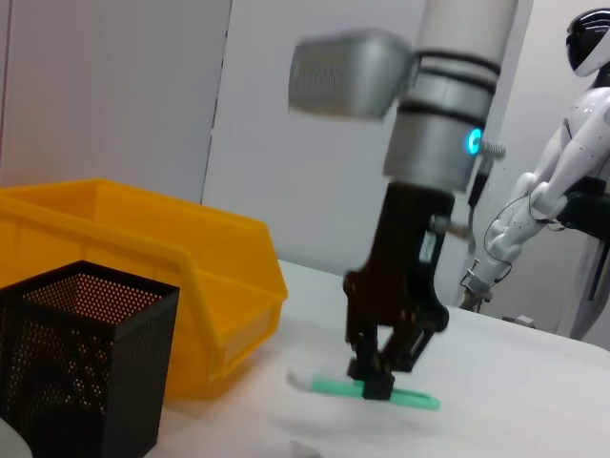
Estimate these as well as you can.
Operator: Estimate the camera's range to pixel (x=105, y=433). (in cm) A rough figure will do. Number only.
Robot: 31
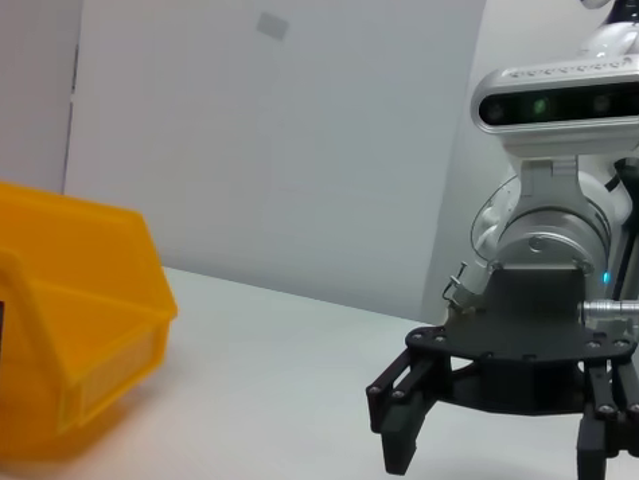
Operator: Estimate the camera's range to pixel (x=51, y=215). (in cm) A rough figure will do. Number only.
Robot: 53
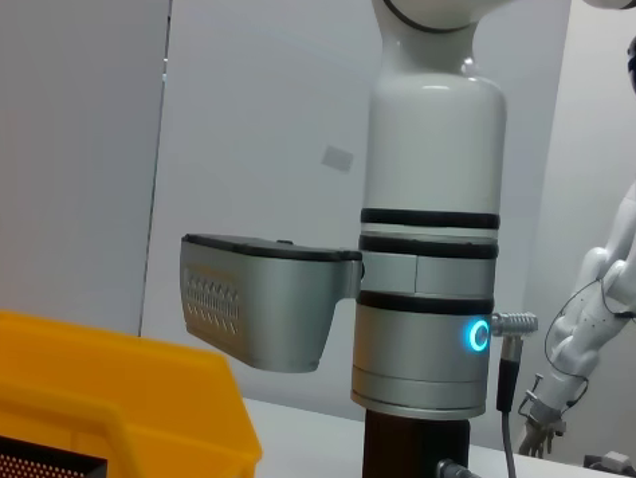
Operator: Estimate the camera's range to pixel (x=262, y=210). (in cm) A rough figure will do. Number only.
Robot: 85
